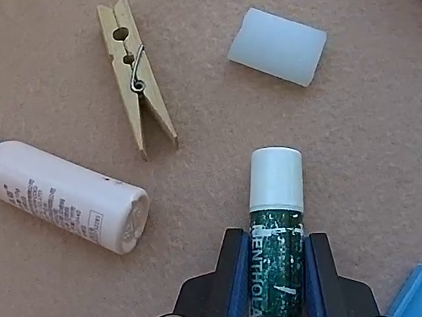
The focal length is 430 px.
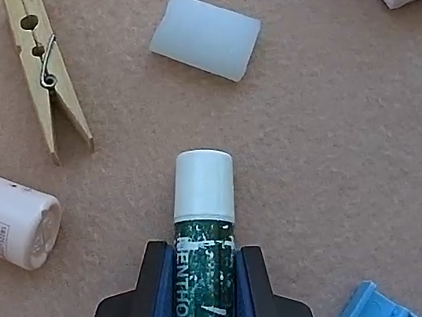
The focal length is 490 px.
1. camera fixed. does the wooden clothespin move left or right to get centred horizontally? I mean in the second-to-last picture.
right
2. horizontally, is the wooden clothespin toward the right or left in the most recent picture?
left
